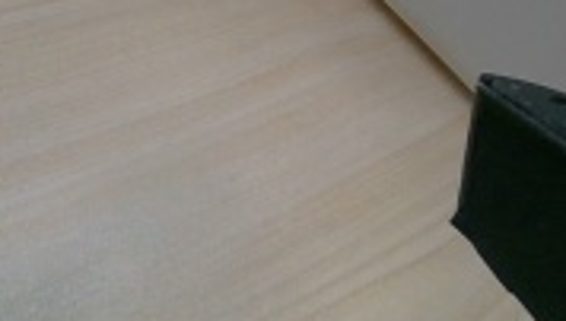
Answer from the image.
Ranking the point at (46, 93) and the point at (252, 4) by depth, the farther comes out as the point at (252, 4).
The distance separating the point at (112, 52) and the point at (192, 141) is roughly 0.033 m.
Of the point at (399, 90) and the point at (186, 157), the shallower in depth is the point at (186, 157).
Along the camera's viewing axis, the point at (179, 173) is 0.170 m out.
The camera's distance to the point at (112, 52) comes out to 0.181 m.
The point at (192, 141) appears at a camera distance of 0.177 m.
